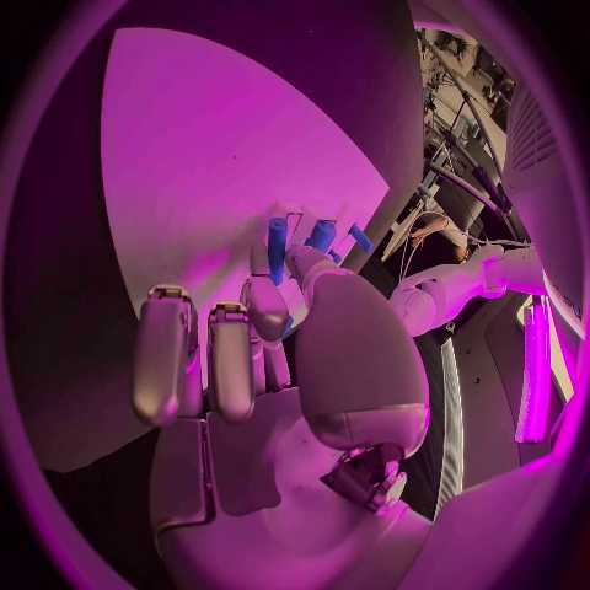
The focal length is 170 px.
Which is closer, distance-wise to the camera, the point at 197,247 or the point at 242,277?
the point at 197,247

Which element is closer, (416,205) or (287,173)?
(287,173)

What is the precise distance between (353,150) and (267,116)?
0.361 feet

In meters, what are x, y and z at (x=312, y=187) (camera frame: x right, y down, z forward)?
(0.020, -0.079, 0.139)

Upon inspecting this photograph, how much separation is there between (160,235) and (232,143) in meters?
0.057

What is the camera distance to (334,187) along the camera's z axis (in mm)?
161

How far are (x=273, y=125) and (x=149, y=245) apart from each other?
90mm

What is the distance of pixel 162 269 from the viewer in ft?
0.285

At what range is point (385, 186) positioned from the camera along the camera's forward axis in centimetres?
26.2

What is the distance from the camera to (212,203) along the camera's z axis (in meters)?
0.086

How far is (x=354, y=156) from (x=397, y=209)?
0.462 meters

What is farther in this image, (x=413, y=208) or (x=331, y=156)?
(x=413, y=208)

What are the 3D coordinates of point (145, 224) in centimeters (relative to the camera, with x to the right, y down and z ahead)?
(-7.5, -2.9, 6.3)

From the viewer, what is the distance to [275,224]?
11.5cm

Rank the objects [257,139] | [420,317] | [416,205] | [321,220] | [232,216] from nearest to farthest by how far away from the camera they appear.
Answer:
[257,139]
[232,216]
[321,220]
[420,317]
[416,205]

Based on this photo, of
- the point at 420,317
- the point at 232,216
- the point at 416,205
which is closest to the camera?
the point at 232,216

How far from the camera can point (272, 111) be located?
0.071 m

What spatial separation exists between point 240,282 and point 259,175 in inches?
3.42

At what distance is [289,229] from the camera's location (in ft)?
0.452

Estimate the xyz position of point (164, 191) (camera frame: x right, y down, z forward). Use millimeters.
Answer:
(-62, -41, 61)

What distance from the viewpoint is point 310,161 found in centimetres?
11.6

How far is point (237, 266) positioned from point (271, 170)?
71 millimetres

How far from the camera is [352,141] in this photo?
0.130m
